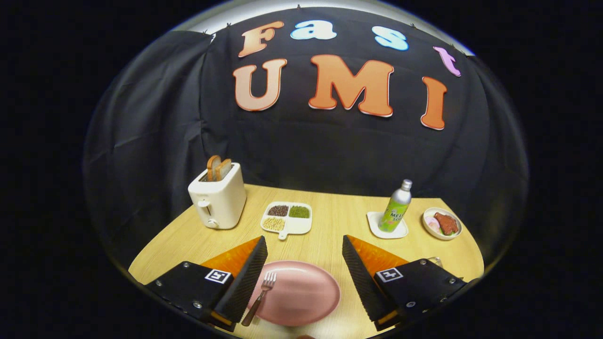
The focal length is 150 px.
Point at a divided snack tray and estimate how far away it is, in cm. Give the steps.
Location: (288, 225)
Edges: (260, 220), (311, 220)
Size in pixels = 311 - 260 = 51 px
True size ≈ 16.1 cm
Depth = focal length · true size / size in pixels = 150 · 16.1 / 51 = 47.4 cm
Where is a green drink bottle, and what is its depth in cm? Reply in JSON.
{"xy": [398, 204], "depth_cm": 35.7}
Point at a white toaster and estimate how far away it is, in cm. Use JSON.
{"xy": [218, 197], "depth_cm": 34.8}
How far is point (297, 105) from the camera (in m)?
0.602
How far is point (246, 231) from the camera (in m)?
0.414
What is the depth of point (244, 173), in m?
0.874
